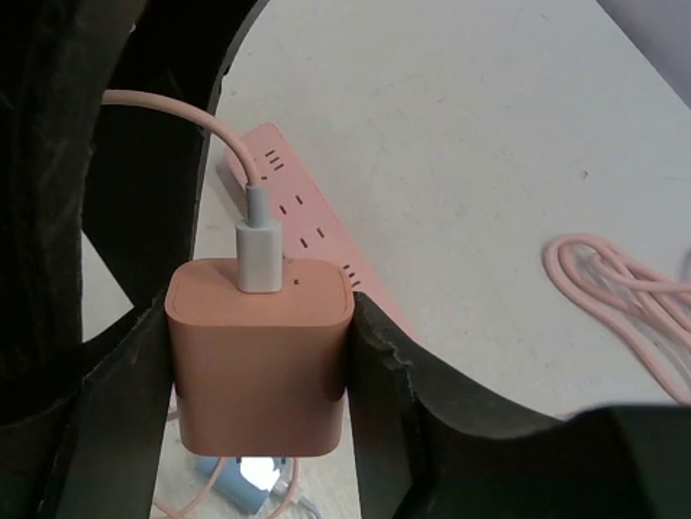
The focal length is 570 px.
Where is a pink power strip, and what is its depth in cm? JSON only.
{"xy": [312, 229], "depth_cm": 37.9}
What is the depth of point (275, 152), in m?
0.40
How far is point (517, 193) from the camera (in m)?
0.47
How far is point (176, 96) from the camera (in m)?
0.16
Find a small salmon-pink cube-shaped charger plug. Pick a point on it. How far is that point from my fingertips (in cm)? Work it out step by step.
Where the fingertips would meet: at (261, 305), depth ≈ 14.9 cm
Small salmon-pink cube-shaped charger plug: at (258, 357), depth ≈ 12.4 cm
Ahead = object depth − fingertip depth = 12.4 − 14.9 = -2.5 cm
Right of the fingertips ≈ 0.0 cm
Down from the fingertips ≈ 0.9 cm
Distance = √(ahead² + right² + down²) = √((-2.5)² + 0.0² + 0.9²) = 2.7 cm
